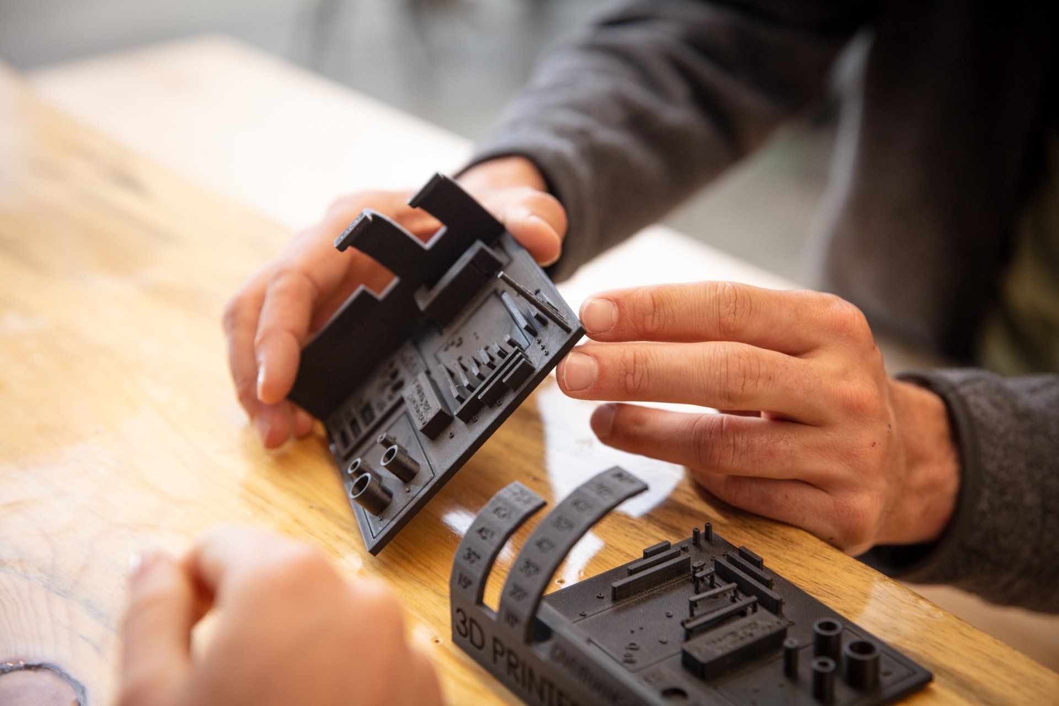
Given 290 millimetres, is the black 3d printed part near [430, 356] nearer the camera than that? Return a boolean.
False
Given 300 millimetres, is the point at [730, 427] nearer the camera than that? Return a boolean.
False
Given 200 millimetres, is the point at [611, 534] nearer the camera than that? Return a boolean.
False
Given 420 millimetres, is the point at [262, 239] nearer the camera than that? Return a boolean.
False
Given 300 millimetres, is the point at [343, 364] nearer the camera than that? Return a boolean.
False
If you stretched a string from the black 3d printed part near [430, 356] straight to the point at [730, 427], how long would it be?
They're about 113 millimetres apart.
